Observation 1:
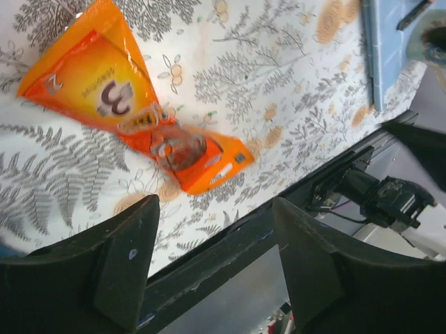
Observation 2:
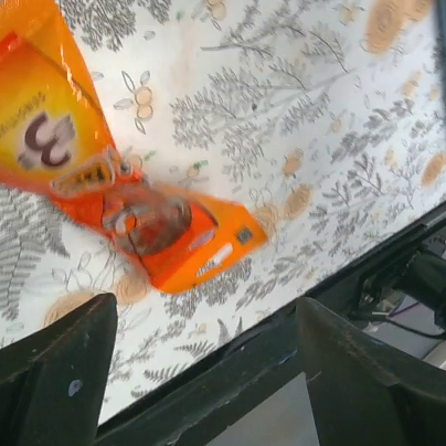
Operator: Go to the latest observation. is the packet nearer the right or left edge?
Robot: left
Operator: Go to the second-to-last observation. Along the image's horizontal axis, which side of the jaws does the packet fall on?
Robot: left
